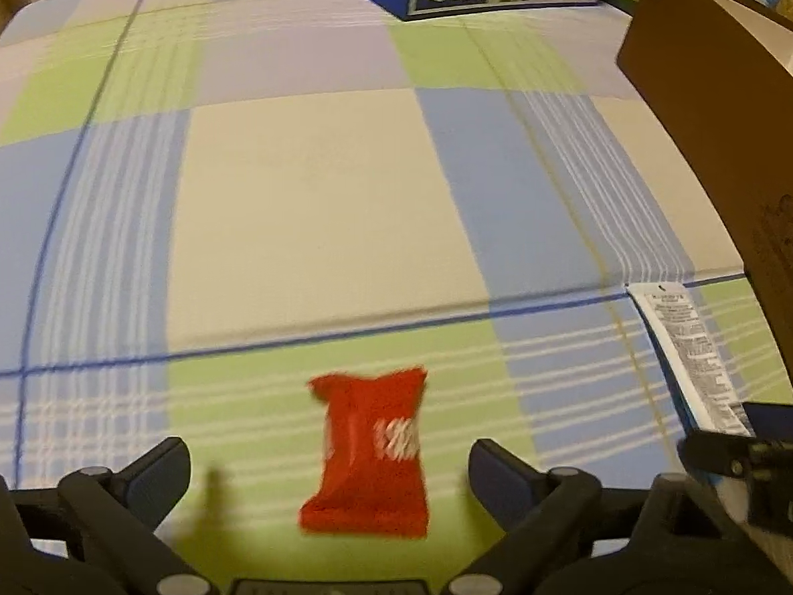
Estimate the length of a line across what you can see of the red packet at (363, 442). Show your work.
True size ≈ 5.9 cm
Endpoints: (363, 376), (363, 535)
Size in pixels = 535 − 376 = 159 px
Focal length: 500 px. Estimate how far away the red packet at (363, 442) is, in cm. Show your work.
Depth = focal length × true size ÷ size in pixels = 500 × 5.9 ÷ 159 = 18.6 cm
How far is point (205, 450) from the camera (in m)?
0.188
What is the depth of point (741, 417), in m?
0.183
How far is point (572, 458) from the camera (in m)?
0.189
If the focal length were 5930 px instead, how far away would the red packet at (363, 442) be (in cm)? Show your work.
Depth = focal length × true size ÷ size in pixels = 5930 × 5.9 ÷ 159 = 220.0 cm
